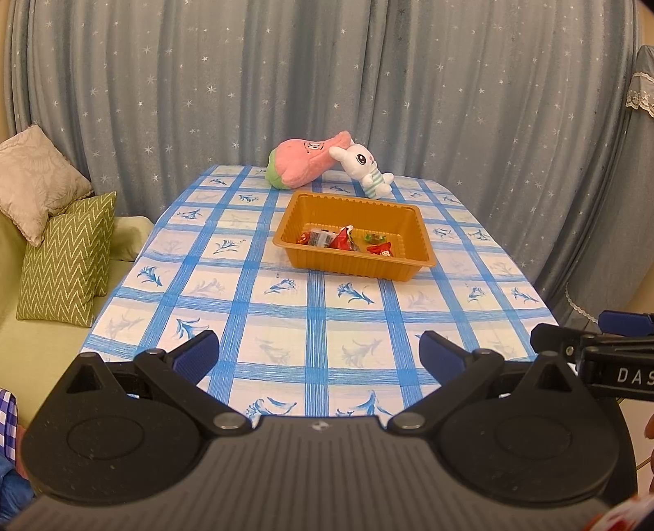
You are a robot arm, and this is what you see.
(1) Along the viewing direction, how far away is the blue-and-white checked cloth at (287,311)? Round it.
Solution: about 45 centimetres
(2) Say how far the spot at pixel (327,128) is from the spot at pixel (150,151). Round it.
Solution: about 64 centimetres
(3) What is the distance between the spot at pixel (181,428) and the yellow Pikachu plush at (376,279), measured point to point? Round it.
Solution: This photo doesn't show any yellow Pikachu plush.
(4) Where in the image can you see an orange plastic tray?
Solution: (418,229)
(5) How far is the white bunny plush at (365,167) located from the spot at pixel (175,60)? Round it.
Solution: about 74 centimetres
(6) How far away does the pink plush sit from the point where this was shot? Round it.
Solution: about 75 centimetres
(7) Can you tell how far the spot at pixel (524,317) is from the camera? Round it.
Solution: about 47 centimetres
